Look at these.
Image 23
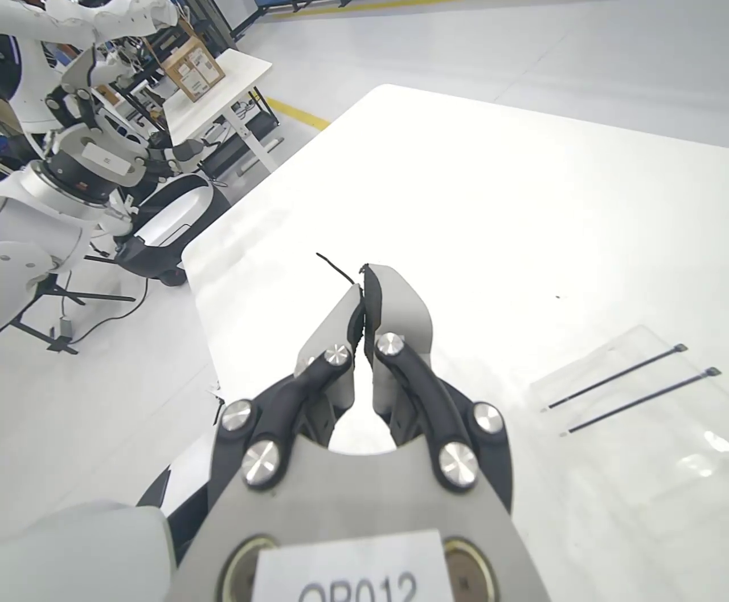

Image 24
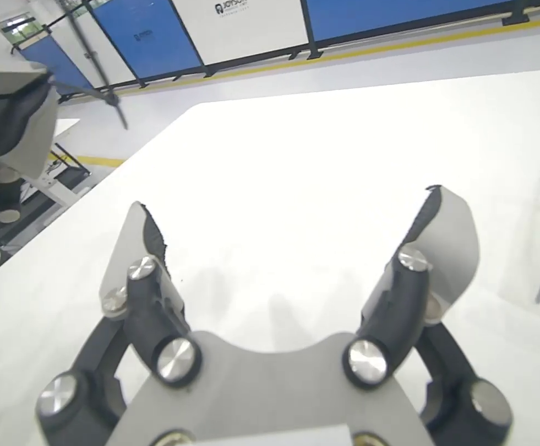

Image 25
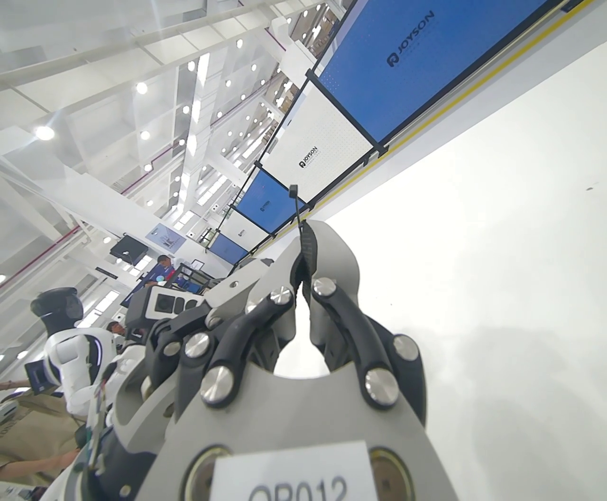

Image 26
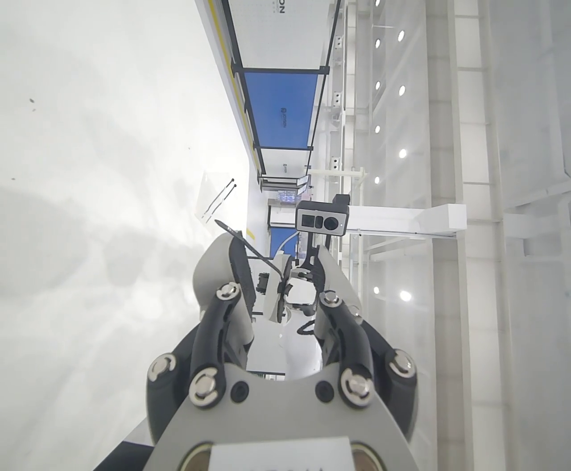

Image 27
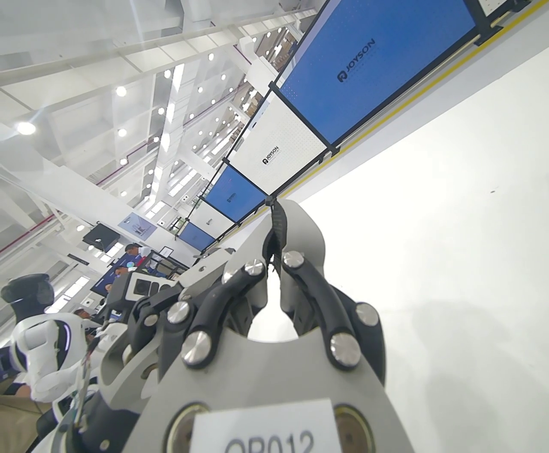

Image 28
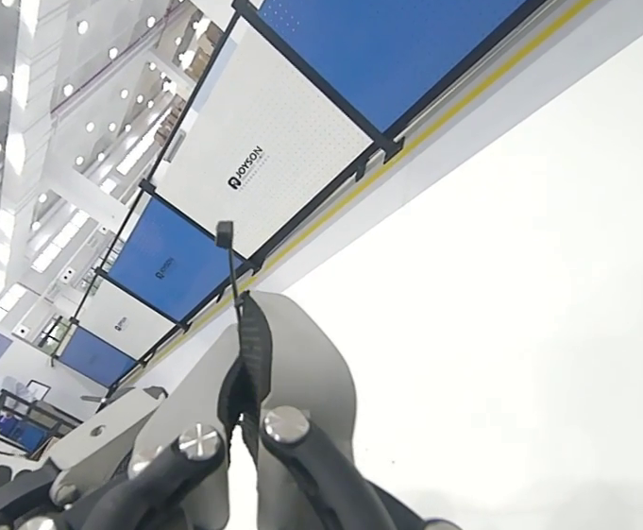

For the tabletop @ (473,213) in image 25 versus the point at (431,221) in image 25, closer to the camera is the tabletop @ (473,213) in image 25.
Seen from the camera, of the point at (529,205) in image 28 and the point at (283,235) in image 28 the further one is the point at (283,235) in image 28.
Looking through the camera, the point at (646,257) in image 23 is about 23.4 cm away.
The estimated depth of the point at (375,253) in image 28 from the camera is 47.4 cm.
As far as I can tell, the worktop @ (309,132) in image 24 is 35.3 cm from the camera.
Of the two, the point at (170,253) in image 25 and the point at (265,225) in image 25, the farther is the point at (170,253) in image 25.
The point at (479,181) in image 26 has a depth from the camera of 318.7 cm.
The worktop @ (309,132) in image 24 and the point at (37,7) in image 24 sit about 585.2 cm from each other.
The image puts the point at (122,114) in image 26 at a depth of 18.5 cm.
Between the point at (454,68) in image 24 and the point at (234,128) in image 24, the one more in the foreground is the point at (234,128) in image 24.
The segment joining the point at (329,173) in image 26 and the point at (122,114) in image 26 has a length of 542.4 cm.
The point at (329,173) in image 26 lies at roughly 511.9 cm from the camera.
